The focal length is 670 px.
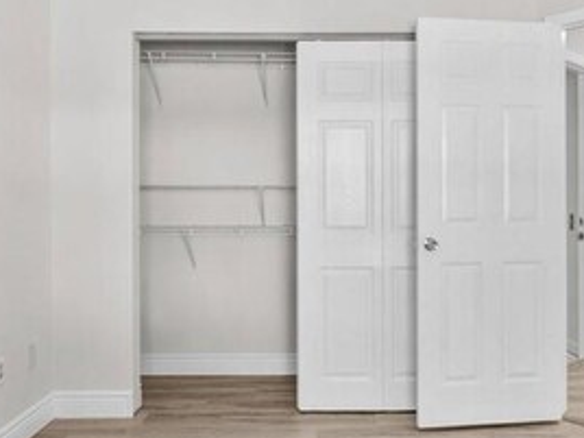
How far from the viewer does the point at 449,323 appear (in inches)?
136

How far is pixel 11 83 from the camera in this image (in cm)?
326

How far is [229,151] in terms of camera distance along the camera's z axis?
4.53 metres

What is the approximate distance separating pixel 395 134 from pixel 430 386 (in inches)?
54.6

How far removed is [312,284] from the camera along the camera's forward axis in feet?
12.4

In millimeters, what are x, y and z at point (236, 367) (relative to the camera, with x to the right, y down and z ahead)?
(-368, 1003, 4577)

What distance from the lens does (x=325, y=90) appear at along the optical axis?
3723mm

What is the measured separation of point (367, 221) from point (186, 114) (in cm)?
155

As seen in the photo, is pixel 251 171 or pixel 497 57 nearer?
pixel 497 57

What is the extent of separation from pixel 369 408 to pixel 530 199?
4.80 ft

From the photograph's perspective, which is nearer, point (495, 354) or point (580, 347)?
point (495, 354)

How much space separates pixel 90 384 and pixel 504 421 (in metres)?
2.25

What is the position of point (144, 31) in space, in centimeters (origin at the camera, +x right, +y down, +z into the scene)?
(-81, -105, 374)

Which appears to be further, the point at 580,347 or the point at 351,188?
the point at 580,347

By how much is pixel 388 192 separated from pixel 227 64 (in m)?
1.51

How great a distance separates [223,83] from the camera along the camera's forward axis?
14.8ft

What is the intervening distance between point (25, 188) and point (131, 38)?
1020mm

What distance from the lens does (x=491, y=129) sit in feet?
11.3

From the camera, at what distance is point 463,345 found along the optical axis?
11.4ft

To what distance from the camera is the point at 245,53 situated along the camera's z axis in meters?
4.30

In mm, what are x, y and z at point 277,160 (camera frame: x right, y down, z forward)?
(-88, -403, 4527)
